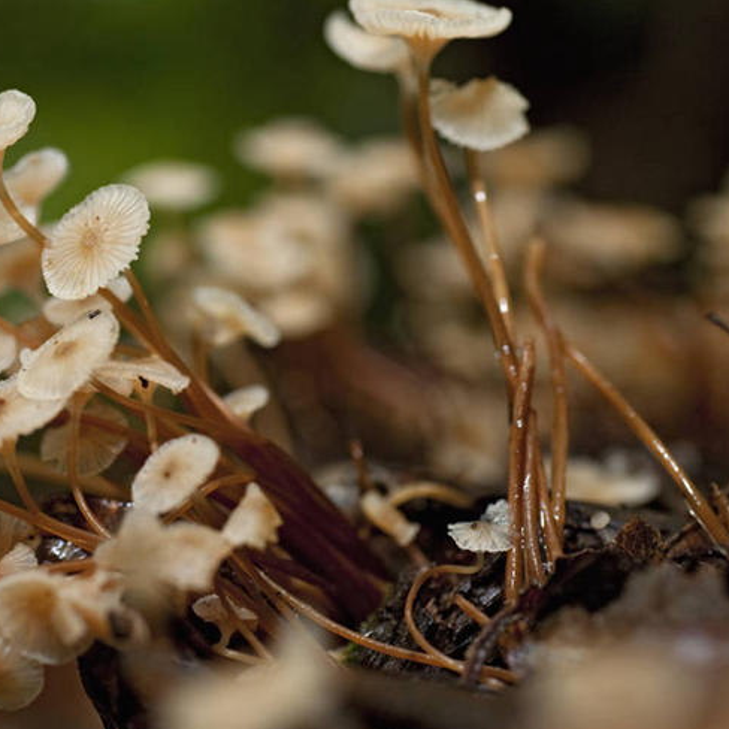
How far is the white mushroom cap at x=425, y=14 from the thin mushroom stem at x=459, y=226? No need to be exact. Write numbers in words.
two centimetres

